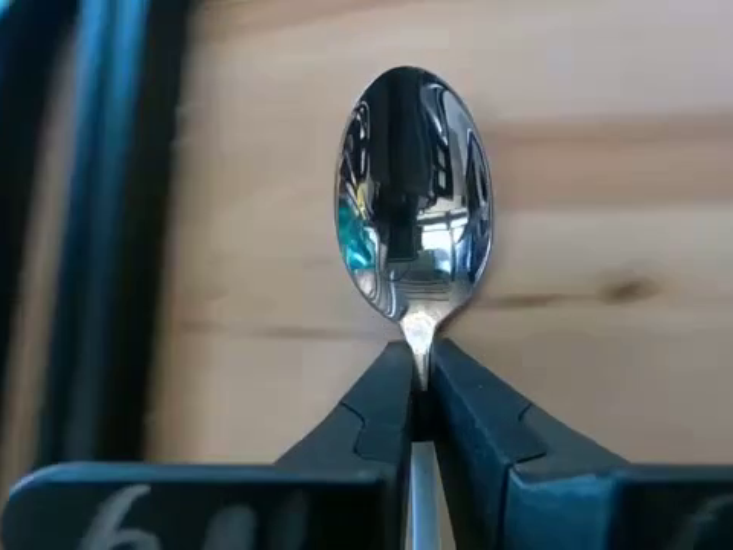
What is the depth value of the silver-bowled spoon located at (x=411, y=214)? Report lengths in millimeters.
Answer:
approximately 104 mm
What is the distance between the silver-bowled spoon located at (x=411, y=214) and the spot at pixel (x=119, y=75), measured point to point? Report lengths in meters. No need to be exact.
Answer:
approximately 0.09 m
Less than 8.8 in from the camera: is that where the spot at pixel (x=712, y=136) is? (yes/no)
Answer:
yes
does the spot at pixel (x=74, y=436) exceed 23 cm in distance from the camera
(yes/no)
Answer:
no
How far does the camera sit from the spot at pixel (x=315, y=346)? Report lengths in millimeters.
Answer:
approximately 122 mm
